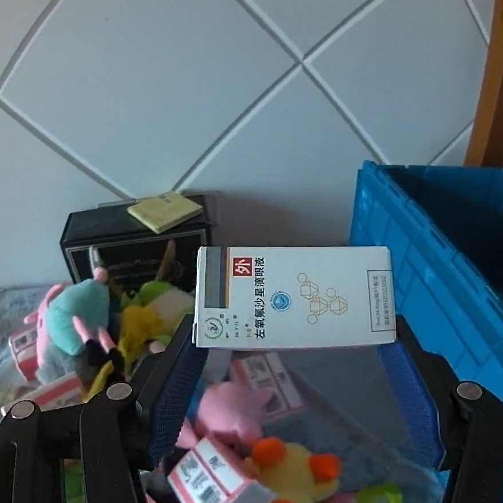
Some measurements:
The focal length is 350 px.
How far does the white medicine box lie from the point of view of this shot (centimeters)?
Maybe 10.2 centimetres.

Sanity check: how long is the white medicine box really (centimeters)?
Roughly 5.9 centimetres at its longest.

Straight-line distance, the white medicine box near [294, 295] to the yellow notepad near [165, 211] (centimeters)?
About 55.7 centimetres apart.

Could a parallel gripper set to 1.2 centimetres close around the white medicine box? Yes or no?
no

